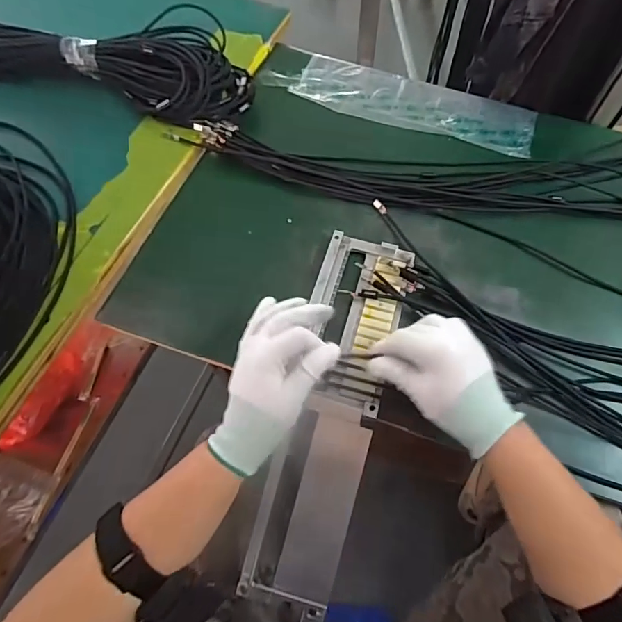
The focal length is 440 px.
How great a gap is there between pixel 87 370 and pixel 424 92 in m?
0.715

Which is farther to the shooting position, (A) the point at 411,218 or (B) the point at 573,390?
(A) the point at 411,218

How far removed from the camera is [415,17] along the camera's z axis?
6.682 feet

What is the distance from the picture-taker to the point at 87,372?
804 mm

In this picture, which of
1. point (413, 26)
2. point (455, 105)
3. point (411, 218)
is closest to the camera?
point (411, 218)

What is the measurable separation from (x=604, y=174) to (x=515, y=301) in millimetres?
235

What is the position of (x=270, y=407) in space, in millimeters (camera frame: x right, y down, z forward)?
(-32, 80, 373)

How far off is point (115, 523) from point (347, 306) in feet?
0.950

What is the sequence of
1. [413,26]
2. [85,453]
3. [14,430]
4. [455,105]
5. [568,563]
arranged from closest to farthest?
[568,563] → [455,105] → [14,430] → [85,453] → [413,26]

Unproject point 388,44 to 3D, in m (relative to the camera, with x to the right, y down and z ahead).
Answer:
(0.295, -1.002, 1.641)

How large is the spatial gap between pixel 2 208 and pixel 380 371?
0.417 metres

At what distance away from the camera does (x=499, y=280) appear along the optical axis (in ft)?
1.659

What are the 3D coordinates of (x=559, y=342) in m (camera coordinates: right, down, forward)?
(0.268, 0.033, 0.457)

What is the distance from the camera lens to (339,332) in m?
0.479

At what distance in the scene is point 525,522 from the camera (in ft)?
1.149

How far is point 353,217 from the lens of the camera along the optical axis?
0.545m

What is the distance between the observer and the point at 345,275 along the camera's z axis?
1.666ft

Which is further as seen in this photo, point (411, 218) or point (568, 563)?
point (411, 218)

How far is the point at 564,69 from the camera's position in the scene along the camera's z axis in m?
0.602

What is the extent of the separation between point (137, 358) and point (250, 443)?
0.536m

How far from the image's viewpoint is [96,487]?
794 millimetres

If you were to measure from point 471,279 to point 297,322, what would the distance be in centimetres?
23.3

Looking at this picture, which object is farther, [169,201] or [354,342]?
[169,201]
